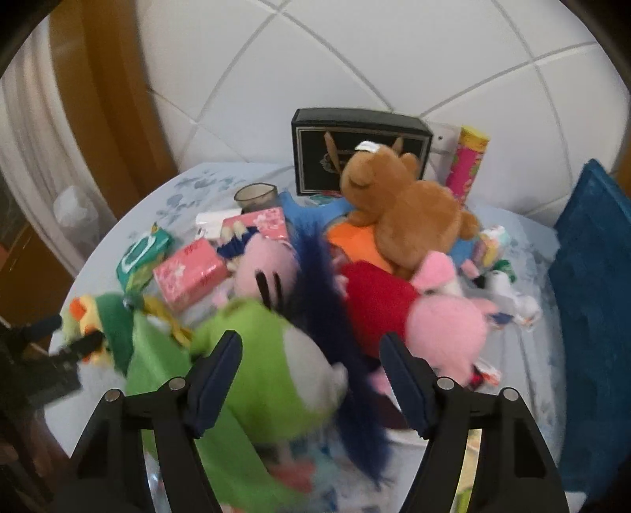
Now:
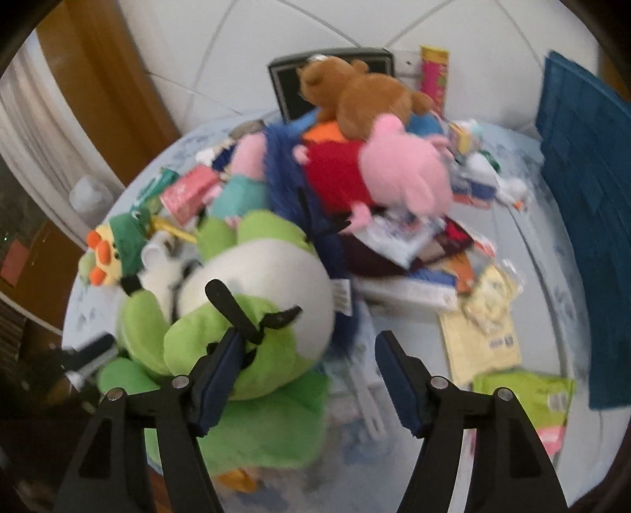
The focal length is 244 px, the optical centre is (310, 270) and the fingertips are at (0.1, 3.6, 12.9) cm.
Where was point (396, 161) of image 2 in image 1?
[448, 339]
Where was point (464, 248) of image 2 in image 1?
[477, 387]
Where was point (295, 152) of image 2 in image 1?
[334, 282]
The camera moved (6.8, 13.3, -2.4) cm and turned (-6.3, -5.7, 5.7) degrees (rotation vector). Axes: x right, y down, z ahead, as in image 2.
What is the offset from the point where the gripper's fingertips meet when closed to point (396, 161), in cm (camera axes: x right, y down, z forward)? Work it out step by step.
Match in image 1: (448, 339)
Lens distortion: too large to triangulate
Estimated depth: about 20.4 cm
Right of the camera: about 8.2 cm
Down from the camera: about -10.3 cm
From the fingertips = (right, down, depth) - fingertips = (8.2, -10.3, 20.4) - (0.1, 3.6, 12.9) = (8.1, -13.9, 7.5) cm
Between the fingers? no
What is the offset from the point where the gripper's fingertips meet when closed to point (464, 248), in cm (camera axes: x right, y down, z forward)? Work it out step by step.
Match in image 1: (477, 387)
Lens distortion: too large to triangulate
Estimated depth: about 25.2 cm
Right of the camera: about 18.6 cm
Down from the camera: about -2.6 cm
From the fingertips = (right, down, depth) - fingertips = (18.6, -2.6, 25.2) - (0.1, 3.6, 12.9) = (18.5, -6.2, 12.3) cm
Between the fingers? no
